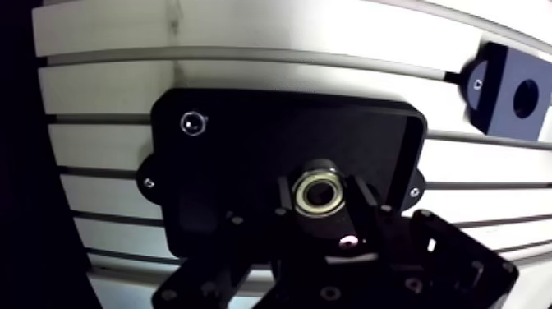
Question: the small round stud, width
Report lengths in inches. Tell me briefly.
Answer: Roughly 0.7 inches.

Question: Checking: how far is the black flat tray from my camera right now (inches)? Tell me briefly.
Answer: Somewhere near 8.9 inches.

